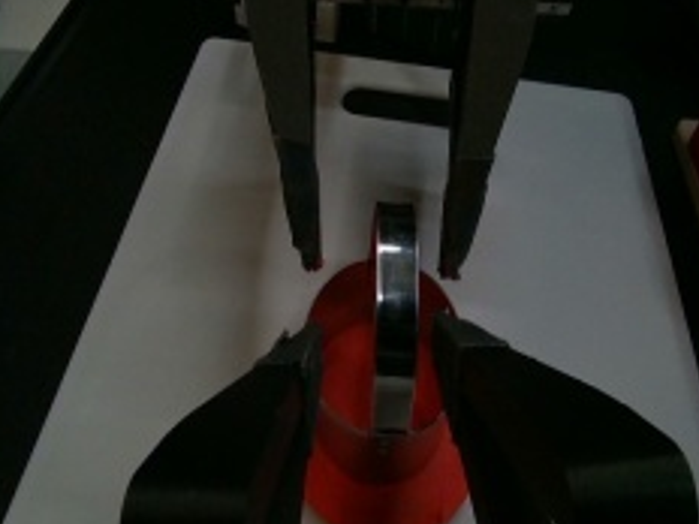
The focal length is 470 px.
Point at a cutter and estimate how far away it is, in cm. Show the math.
Location: (399, 320)
Endpoints: (375, 319), (417, 319)
Size in pixels = 417 − 375 = 42 px
Physical size ≈ 1.3 cm
Distance = focal length × physical size / size in pixels = 470 × 1.3 / 42 = 14.5 cm
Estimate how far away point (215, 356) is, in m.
0.230
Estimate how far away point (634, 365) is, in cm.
23.1
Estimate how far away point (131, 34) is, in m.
0.359
